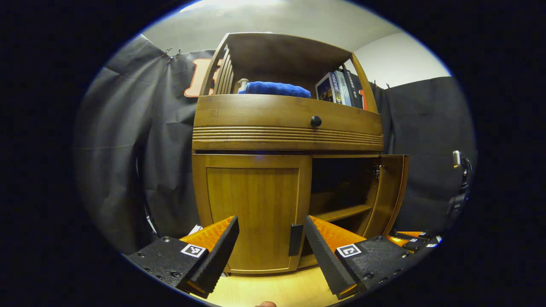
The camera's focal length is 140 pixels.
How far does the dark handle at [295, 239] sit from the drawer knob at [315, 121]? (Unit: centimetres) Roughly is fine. 34 centimetres
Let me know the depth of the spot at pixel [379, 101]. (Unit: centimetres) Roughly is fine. 74 centimetres
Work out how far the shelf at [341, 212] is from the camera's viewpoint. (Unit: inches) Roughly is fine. 14 inches
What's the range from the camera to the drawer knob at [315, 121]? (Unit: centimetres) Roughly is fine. 28 centimetres
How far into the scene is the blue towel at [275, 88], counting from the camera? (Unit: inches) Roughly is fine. 12 inches
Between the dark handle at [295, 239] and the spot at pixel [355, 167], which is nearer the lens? the dark handle at [295, 239]
